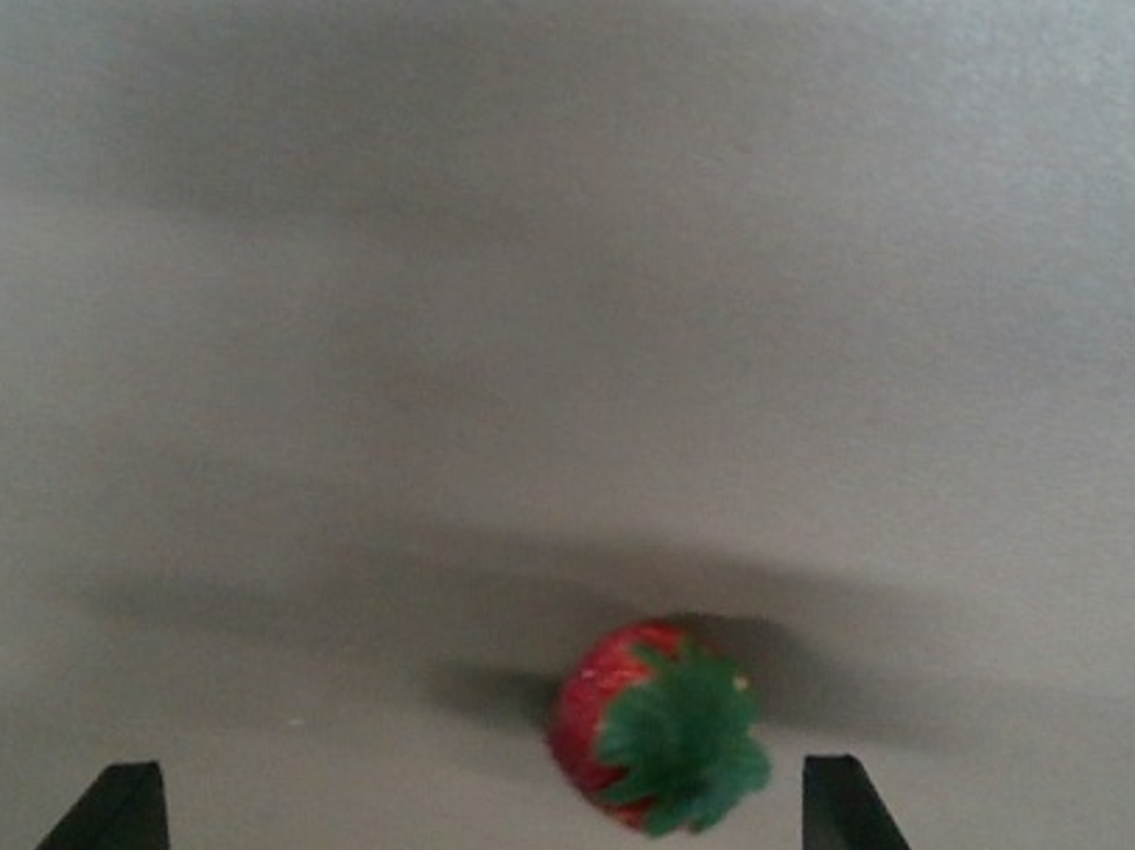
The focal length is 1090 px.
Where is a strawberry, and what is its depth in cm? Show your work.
Location: (652, 742)
Edges: (587, 657), (733, 803)
Span in the image = √((733 − 587)² + (803 − 657)²) = 206 px
Physical span ≈ 3.0 cm
Distance = focal length × physical span / span in the image = 1090 × 3.0 / 206 = 15.9 cm
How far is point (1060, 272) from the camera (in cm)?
14.4
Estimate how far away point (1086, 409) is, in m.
0.150
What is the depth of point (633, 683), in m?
0.160
